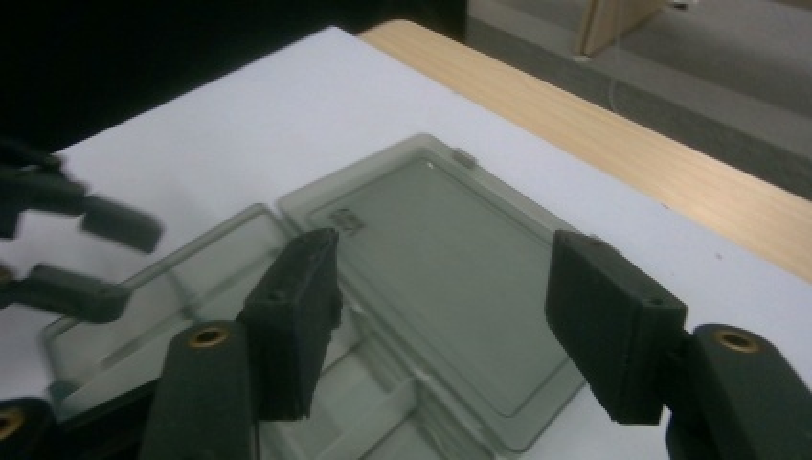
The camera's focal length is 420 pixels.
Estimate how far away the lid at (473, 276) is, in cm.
29.1
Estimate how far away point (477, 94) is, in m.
0.42
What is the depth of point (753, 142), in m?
1.31
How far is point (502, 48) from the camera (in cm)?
177.9
